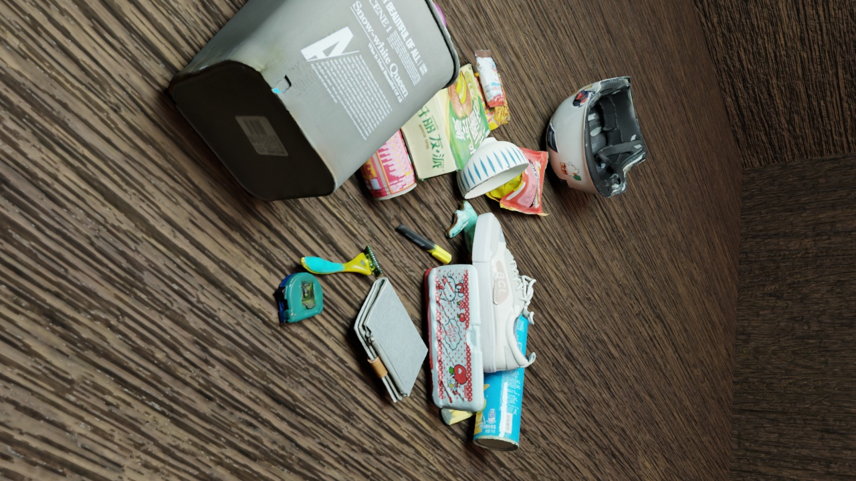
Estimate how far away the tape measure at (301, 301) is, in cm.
68.9
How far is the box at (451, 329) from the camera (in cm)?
88.0
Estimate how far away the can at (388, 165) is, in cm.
79.4
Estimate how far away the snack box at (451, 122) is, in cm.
87.3
